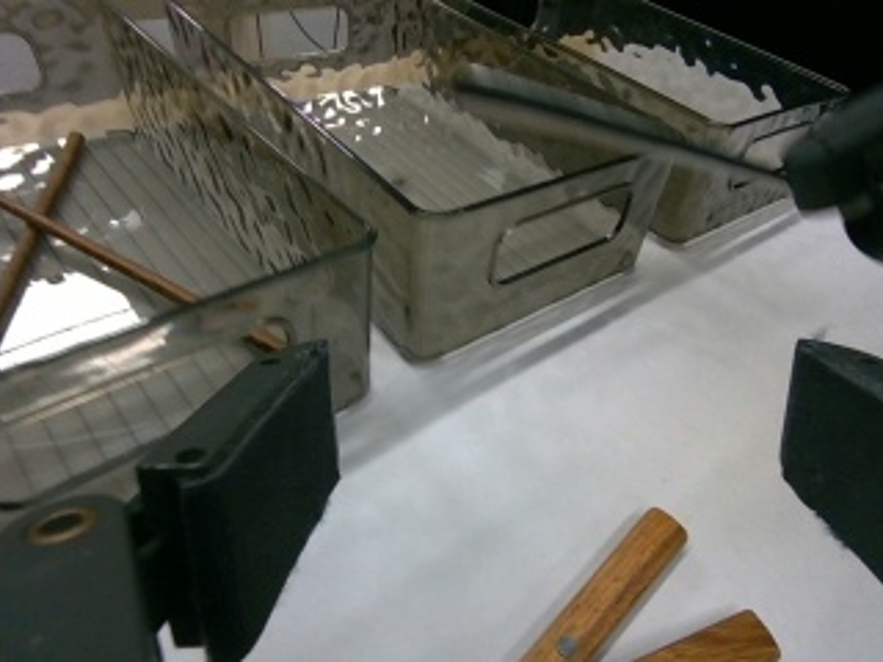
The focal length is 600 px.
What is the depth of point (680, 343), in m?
0.294
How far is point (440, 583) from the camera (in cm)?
19.0
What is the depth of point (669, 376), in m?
0.275
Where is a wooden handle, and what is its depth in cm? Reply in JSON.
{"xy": [583, 627], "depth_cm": 17.6}
